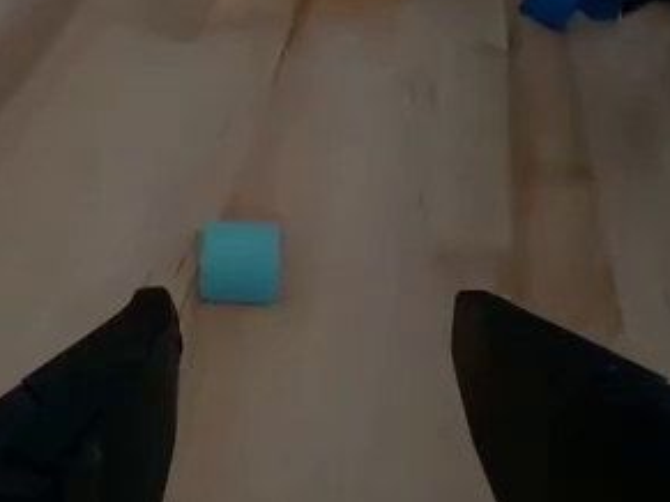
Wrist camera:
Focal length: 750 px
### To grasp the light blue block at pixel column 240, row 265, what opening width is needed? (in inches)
I'd say 1.2 inches.

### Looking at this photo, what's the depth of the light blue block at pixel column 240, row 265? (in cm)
It's roughly 28.6 centimeters from the lens.

